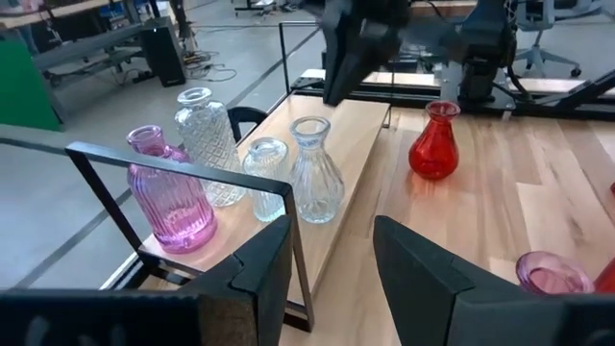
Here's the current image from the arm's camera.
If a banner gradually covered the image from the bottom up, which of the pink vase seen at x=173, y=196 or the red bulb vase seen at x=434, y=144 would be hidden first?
the pink vase
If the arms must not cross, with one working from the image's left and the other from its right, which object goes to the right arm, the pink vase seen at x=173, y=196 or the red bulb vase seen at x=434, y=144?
the red bulb vase
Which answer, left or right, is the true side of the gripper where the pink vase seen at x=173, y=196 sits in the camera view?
left
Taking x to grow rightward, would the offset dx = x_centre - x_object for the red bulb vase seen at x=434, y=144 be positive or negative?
negative
